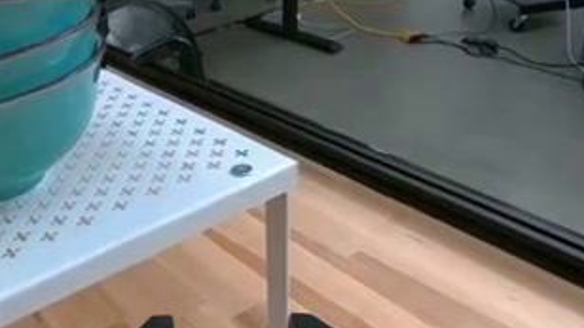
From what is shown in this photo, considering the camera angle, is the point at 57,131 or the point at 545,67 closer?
the point at 57,131

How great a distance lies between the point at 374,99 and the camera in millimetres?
2828

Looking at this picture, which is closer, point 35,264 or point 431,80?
point 35,264

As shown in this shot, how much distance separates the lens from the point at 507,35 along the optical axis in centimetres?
347.2

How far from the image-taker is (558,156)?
2375mm

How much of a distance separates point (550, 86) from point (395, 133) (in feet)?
2.754

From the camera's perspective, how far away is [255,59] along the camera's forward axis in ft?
10.813

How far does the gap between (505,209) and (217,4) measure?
138.47 inches

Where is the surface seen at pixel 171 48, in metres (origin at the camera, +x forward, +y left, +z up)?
(0.772, 0.153, 0.145)

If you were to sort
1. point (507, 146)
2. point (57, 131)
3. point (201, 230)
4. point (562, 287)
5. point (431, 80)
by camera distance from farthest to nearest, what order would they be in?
point (431, 80), point (507, 146), point (562, 287), point (201, 230), point (57, 131)

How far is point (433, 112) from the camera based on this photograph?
2700 mm

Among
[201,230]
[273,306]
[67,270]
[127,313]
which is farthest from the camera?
[127,313]

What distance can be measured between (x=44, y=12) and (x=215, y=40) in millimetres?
3466

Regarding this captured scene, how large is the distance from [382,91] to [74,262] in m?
2.757

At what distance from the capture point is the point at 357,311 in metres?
0.389

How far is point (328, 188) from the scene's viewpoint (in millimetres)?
521

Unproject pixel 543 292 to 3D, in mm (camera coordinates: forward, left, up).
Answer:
(408, -155, -82)

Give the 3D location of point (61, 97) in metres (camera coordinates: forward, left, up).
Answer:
(0.220, 0.086, 0.025)

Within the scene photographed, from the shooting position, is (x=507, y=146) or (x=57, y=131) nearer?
(x=57, y=131)

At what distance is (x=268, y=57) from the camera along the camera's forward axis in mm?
3314

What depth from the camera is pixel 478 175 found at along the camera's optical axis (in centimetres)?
225.5

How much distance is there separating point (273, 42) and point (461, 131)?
1345 mm

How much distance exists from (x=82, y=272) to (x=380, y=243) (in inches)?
10.92
